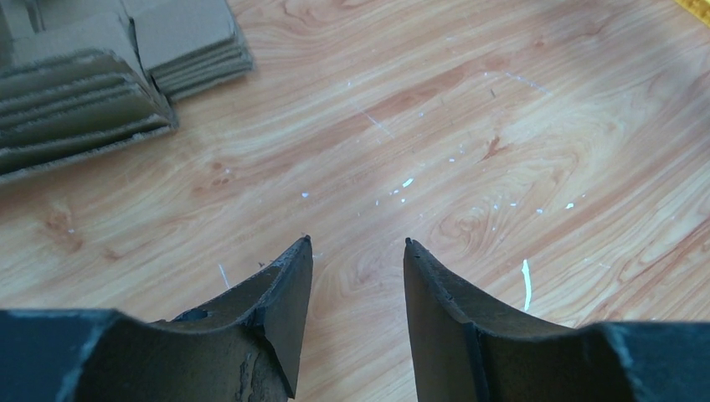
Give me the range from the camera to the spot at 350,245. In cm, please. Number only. 23.2
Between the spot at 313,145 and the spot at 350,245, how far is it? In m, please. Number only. 0.072
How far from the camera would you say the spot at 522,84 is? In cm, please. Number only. 28.9
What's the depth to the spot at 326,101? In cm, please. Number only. 25.4
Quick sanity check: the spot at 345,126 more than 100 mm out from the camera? Yes.
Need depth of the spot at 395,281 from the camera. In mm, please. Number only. 231
